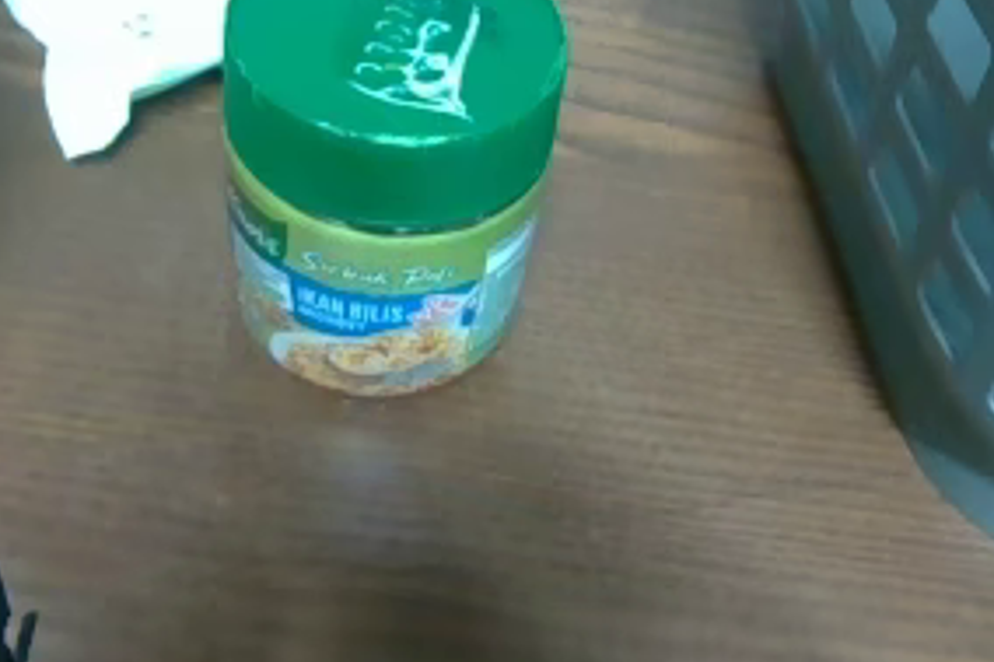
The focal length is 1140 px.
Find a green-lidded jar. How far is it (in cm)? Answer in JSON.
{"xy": [393, 29], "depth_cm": 21.5}
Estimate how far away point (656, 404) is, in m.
0.269
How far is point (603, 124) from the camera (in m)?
0.331
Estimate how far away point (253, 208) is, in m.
0.222
